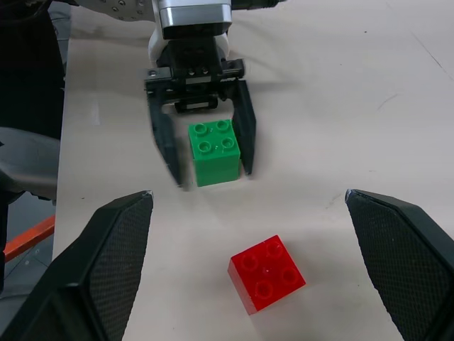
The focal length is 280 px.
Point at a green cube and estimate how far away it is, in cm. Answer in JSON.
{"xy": [215, 148], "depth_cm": 18.9}
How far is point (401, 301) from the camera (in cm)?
7.2
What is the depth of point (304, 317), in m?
0.165
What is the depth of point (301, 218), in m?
0.201
